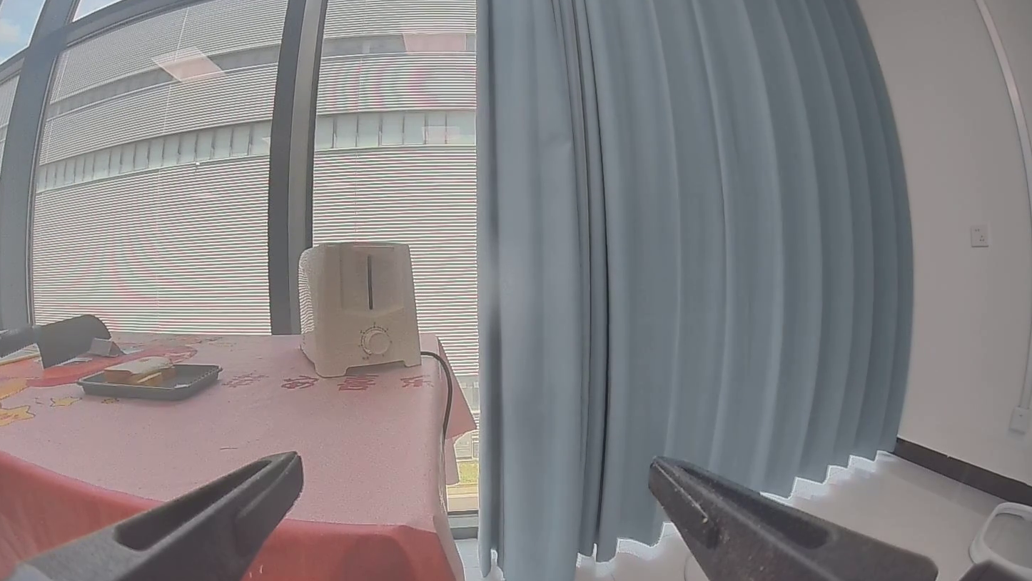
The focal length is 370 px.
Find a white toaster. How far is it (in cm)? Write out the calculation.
Location: (357, 299)
Opposite edges: (350, 242), (363, 367)
Span in the image = √((363 − 350)² + (367 − 242)²) = 126 px
True span ≈ 15.2 cm
Distance = focal length × true span / span in the image = 370 × 15.2 / 126 = 44.6 cm
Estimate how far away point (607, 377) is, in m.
0.927
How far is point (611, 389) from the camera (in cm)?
91.9
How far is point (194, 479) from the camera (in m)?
0.183
